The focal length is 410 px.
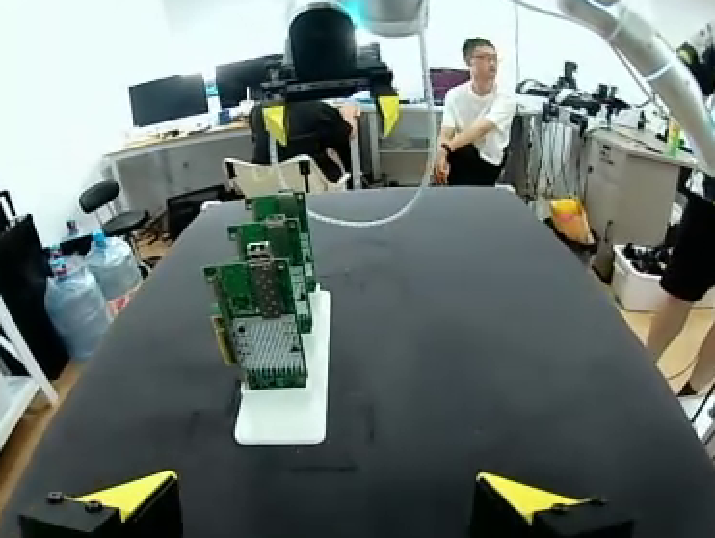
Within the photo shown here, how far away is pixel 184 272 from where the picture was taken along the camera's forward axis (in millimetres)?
601

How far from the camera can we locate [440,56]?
276.4 centimetres

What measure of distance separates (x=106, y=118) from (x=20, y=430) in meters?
2.250

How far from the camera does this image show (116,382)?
383 millimetres

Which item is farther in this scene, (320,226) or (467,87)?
(467,87)

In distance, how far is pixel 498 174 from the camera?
2066mm

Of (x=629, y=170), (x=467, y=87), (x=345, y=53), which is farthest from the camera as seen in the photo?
(x=467, y=87)

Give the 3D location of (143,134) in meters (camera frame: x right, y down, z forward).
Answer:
(-1.609, -1.105, 2.712)

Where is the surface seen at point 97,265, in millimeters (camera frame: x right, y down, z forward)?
(-1192, -57, 1601)

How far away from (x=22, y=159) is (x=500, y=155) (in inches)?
101.80

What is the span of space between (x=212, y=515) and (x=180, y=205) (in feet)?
9.185

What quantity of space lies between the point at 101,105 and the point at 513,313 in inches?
119.51

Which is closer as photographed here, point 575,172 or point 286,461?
point 286,461

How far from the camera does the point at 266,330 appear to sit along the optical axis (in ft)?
0.983

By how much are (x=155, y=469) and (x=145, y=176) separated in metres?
3.225

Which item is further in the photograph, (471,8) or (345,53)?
(471,8)

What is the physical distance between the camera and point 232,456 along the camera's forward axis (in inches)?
11.87

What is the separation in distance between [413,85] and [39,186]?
2.576 meters

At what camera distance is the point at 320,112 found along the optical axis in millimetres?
1878

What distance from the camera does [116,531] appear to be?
59 millimetres

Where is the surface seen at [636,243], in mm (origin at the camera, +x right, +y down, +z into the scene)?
(1494, -193, 1800)

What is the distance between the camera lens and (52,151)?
6.138ft

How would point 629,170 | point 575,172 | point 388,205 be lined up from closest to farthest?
point 388,205 → point 629,170 → point 575,172
